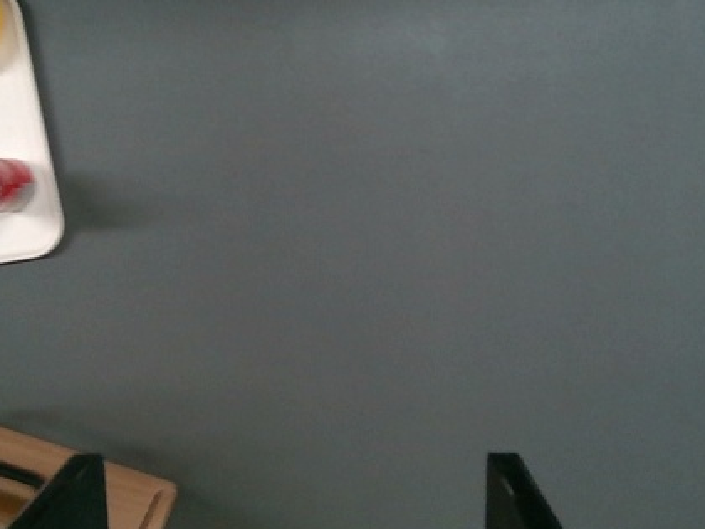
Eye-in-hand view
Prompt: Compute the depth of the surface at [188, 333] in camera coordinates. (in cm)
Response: That's 65.2 cm.

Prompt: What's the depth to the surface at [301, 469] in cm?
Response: Maybe 68.0 cm.

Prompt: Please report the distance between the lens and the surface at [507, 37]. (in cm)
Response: The depth is 64.5 cm.

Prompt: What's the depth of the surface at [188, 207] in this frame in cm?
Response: About 63.7 cm.

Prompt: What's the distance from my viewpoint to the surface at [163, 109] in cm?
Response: 62.4 cm from the camera.

